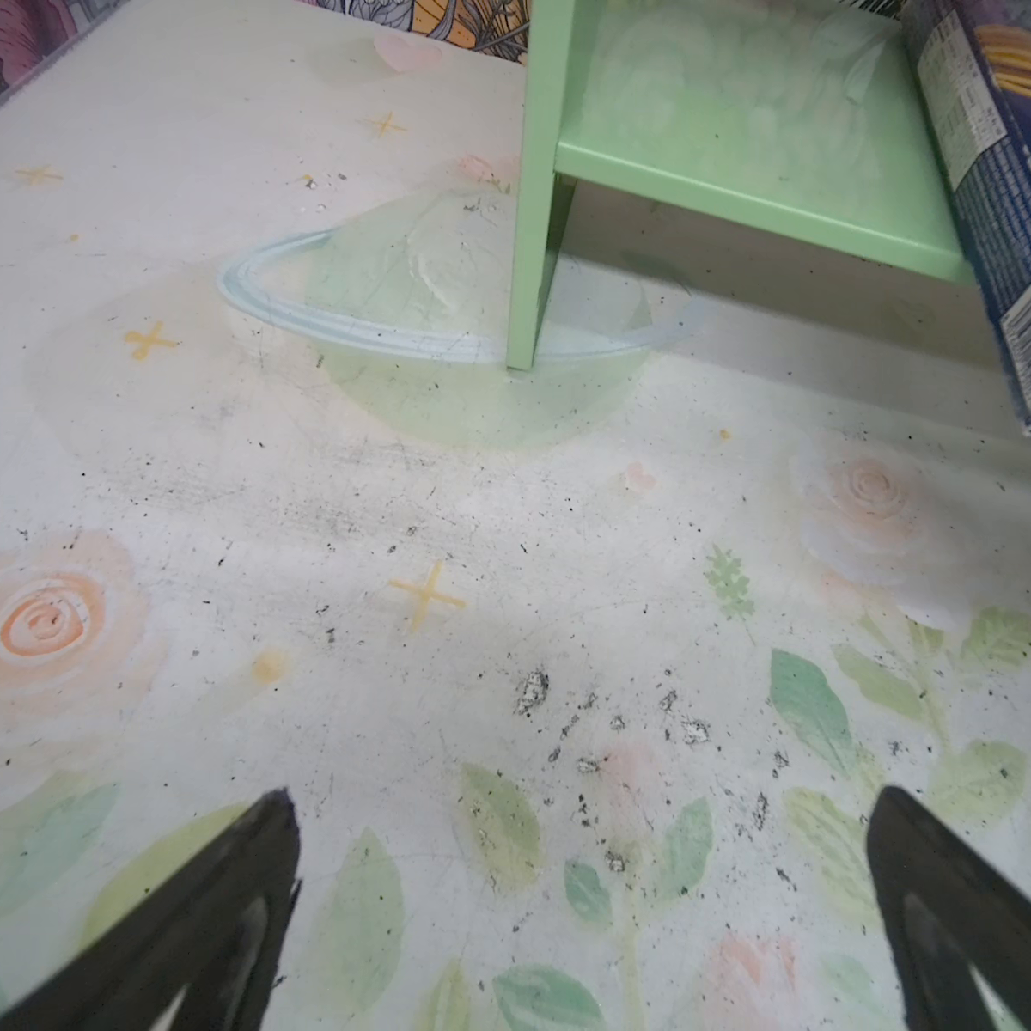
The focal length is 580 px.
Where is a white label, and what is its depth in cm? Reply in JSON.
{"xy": [965, 116], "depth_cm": 23.3}
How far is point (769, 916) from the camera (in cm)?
20.7
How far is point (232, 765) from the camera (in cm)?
20.4
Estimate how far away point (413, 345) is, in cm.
30.6
